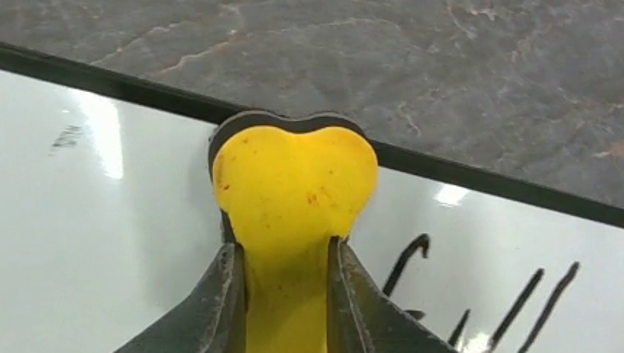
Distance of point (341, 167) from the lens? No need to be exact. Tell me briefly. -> Somewhere near 0.14 meters.
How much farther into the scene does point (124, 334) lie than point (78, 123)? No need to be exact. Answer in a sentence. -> Point (124, 334) is farther by 0.02 meters.
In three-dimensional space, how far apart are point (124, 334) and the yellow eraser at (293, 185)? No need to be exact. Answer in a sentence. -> I'd say 0.07 meters.
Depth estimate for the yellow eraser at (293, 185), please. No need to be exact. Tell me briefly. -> Around 0.14 meters.
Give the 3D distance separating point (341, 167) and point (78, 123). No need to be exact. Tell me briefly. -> Estimated: 0.06 meters.
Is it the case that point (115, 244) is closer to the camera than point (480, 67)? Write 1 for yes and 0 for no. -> 1
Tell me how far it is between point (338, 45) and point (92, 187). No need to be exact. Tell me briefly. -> Around 0.24 meters, point to point.
